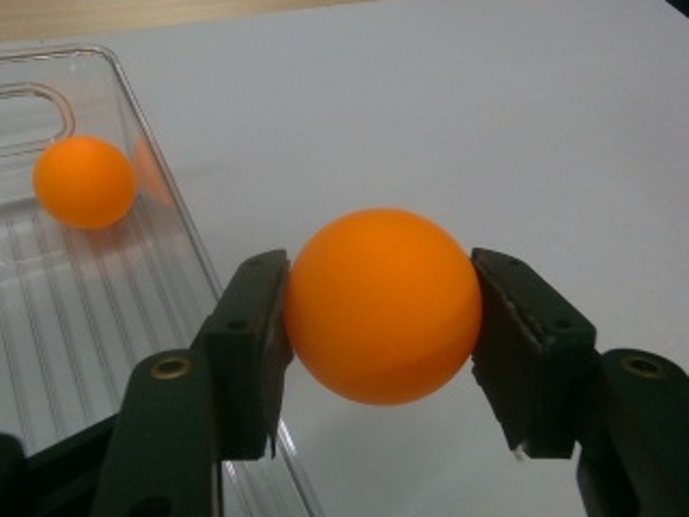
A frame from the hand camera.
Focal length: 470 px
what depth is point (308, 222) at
24.7cm.
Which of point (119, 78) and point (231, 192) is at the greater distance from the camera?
Point (231, 192).
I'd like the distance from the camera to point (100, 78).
18.7cm.
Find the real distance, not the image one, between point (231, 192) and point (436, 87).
17.8cm.
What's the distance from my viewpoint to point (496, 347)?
8.3cm.
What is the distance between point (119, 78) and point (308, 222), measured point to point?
11.1cm.
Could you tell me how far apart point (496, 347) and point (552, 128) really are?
30.8cm.
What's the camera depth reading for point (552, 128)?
34.3cm.
